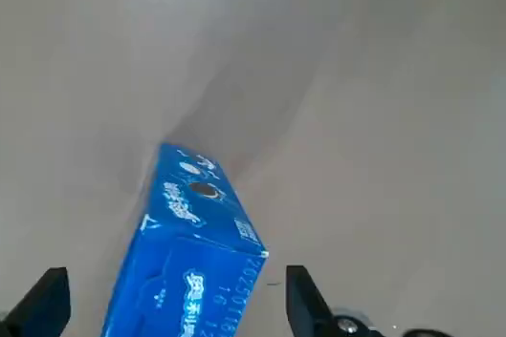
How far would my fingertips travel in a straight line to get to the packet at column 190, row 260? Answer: The packet at column 190, row 260 is 1.4 cm away.
